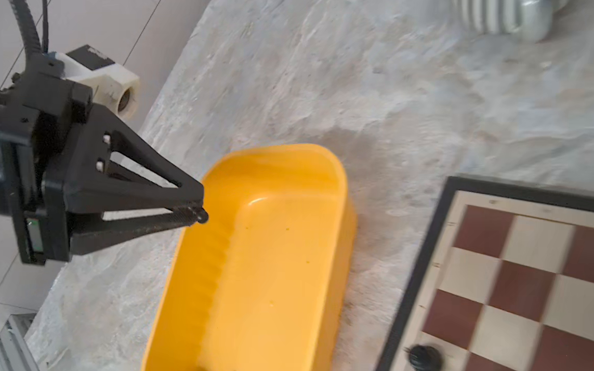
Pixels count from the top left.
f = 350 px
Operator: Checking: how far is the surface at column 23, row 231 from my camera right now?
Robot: Around 0.18 meters
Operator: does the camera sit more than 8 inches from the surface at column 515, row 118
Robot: Yes
